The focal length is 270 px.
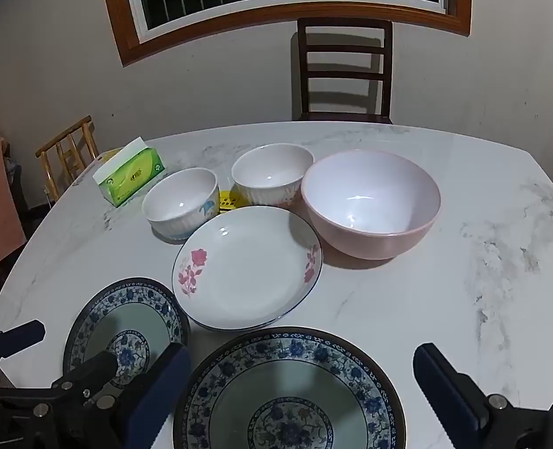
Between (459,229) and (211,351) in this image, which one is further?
(459,229)

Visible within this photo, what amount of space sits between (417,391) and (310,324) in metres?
0.13

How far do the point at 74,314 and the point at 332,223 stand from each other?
15.36 inches

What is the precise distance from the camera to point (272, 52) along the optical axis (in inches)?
38.21

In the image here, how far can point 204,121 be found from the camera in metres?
1.22

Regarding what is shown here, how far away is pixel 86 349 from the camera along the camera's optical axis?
0.26 metres

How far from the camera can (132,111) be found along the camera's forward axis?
1200mm

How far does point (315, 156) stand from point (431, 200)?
260mm

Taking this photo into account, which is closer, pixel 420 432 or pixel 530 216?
pixel 420 432

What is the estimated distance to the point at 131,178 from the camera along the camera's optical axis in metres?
0.49

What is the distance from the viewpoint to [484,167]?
41.5 cm

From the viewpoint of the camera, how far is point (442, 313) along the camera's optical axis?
0.23 metres

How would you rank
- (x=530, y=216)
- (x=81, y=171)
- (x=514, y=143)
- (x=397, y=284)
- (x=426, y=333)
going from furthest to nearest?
1. (x=81, y=171)
2. (x=514, y=143)
3. (x=530, y=216)
4. (x=397, y=284)
5. (x=426, y=333)

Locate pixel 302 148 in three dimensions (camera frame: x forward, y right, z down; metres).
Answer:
(0.386, 0.036, -0.113)

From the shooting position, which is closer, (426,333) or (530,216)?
(426,333)

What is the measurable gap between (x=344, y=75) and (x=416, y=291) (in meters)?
0.92

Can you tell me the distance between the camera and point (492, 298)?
0.23 meters

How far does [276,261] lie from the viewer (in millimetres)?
321

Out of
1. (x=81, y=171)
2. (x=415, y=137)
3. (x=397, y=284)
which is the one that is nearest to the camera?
(x=397, y=284)

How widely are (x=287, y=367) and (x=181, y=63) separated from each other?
127.7 centimetres

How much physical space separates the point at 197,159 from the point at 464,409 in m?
0.58

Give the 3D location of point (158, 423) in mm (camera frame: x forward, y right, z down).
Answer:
(63, -40, 61)

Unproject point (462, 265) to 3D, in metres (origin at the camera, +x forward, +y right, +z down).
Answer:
(0.271, 0.226, 0.043)
